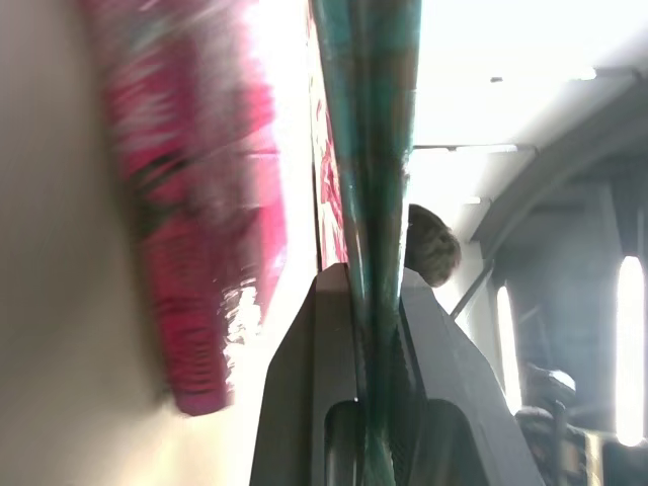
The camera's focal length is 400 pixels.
### Straight-line distance, the spot at pixel x=435, y=354 to the spot at pixel x=495, y=381 (cm)?
1.1 cm

### What distance separates the spot at pixel x=395, y=245 from the spot at pixel x=377, y=267 (cm)?
0.5 cm

### Say the depth of the spot at pixel x=377, y=267. [cm]
6.6 cm

### Guess how far the spot at pixel x=495, y=381 is from the lens. [cm]
6.2 cm

### Is the camera more than 9 cm away from the spot at pixel x=395, y=245? Answer yes or no.
No

